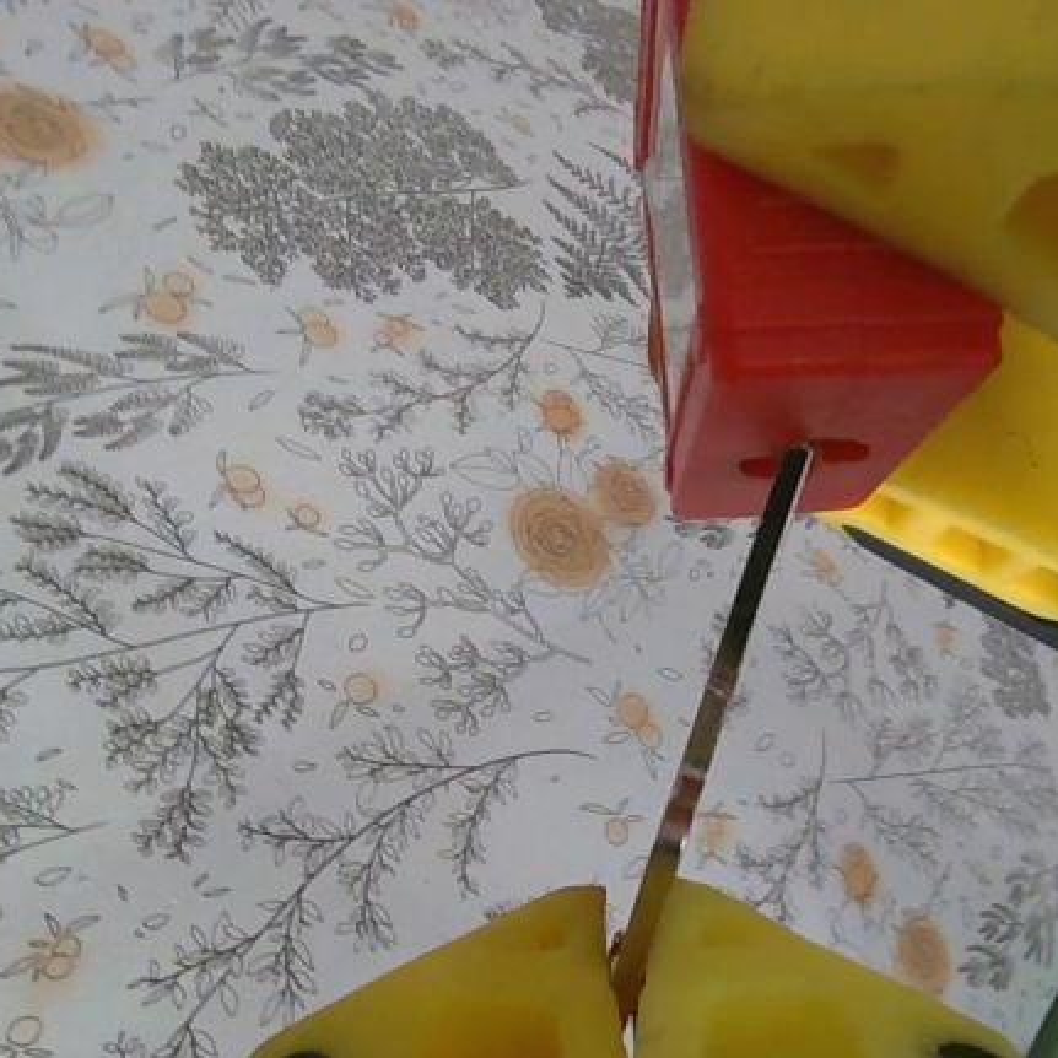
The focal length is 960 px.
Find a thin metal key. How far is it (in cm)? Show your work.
Location: (627, 970)
Opposite edges: (618, 1000), (795, 448)
Size in pixels = √((795 - 618)² + (1000 - 448)²) = 580 px
Physical size ≈ 4.6 cm
Depth = focal length × physical size / size in pixels = 960 × 4.6 / 580 = 7.6 cm
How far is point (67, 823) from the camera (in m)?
0.21
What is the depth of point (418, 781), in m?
0.26
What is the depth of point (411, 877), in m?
0.25
